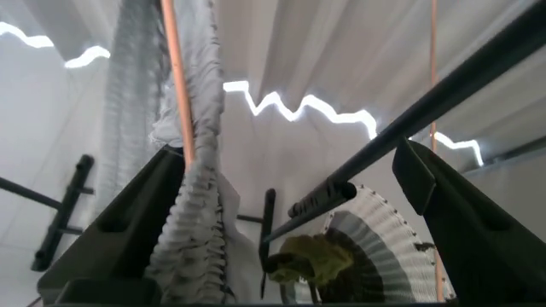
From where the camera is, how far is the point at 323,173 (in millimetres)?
1212

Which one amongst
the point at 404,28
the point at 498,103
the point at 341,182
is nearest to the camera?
the point at 341,182

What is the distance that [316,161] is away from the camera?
1226mm

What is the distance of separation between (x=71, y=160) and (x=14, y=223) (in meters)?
0.269

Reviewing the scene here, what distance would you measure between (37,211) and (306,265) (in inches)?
38.33

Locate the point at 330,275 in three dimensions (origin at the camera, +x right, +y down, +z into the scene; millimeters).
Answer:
(126, 266, 597)

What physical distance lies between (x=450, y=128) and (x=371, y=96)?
1.412 feet

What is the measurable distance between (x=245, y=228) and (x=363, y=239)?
17.25 inches

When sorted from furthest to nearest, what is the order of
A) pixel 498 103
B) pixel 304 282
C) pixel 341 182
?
pixel 498 103 > pixel 304 282 > pixel 341 182

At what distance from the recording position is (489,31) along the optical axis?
78.3 cm

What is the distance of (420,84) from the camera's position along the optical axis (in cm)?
104.5

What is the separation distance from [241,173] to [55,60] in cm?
94.2

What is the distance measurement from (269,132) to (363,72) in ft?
1.502

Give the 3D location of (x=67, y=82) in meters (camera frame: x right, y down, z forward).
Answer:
(-0.867, -0.298, 1.151)

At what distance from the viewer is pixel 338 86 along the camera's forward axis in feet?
3.818

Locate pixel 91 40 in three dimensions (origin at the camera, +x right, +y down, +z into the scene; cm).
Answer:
(-76.9, -47.6, 115.7)

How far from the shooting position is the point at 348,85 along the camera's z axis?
1.140m

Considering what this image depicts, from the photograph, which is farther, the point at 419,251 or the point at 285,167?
the point at 285,167

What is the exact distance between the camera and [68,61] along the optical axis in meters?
1.173

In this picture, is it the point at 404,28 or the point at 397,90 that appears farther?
the point at 397,90

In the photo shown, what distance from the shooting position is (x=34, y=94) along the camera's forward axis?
1108 mm

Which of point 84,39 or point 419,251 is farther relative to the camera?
point 84,39

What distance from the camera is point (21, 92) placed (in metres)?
1.101
